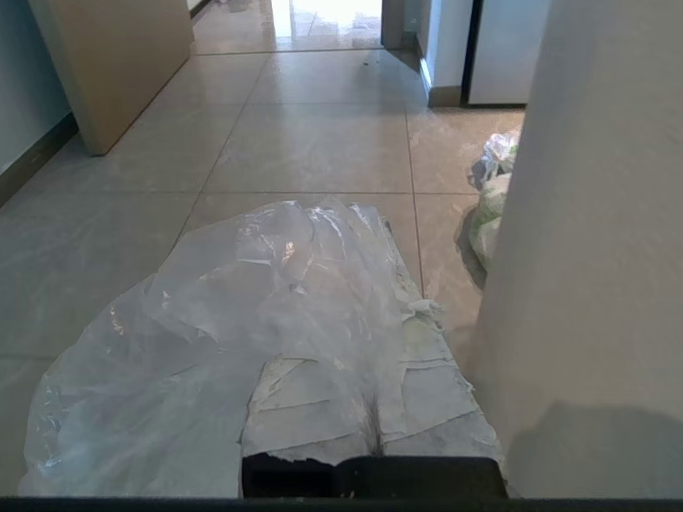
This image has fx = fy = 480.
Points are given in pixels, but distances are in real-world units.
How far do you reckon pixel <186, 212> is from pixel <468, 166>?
0.8 m
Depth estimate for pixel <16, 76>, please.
1.4 m
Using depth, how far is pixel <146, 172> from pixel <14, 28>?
0.6 m
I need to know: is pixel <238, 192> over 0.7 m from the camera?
yes
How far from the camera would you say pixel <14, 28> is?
1.4 m
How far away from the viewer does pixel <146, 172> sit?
1.5 m
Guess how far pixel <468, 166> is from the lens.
1.5 m
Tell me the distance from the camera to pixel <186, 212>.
1.3 m
